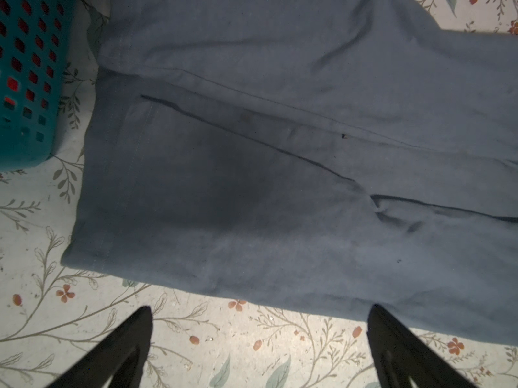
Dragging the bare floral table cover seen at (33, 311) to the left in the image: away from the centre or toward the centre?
Away from the centre.

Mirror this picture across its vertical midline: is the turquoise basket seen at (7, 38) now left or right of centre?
Right.

